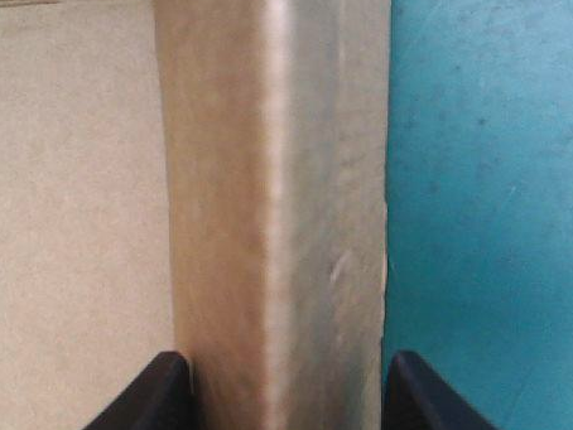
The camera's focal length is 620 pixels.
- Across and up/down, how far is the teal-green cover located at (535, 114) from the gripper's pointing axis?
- 2.4 inches right, 1.8 inches up.
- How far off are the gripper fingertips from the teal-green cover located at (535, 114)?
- 3.6 inches.
